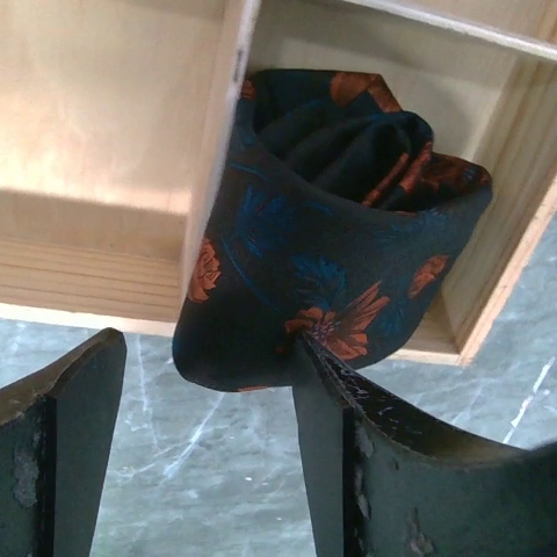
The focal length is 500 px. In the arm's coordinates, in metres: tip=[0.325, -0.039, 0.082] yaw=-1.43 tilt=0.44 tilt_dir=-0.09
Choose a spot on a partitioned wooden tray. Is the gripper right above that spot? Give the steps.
Partitioned wooden tray: at (26, 105)
Where the gripper would land: (205, 340)
Gap right in the image ≈ -0.058 m
Gap up in the image ≈ 0.059 m
Image right, in the arm's axes = (cos(yaw), sin(yaw)) = (cos(-1.43), sin(-1.43)) = (0.140, -0.990)
Image up, in the arm's axes = (-sin(yaw), cos(yaw)) = (0.990, 0.140)
Move = gap right × image right + gap up × image up = -0.058 × (0.140, -0.990) + 0.059 × (0.990, 0.140) = (0.050, 0.066) m
New position = tip + move = (0.325, -0.039) + (0.050, 0.066) = (0.375, 0.027) m
Distance to move = √(0.050² + 0.066²) = 0.083 m
Lined up (within 0.02 m)? 0.083 ≥ 0.02, so no
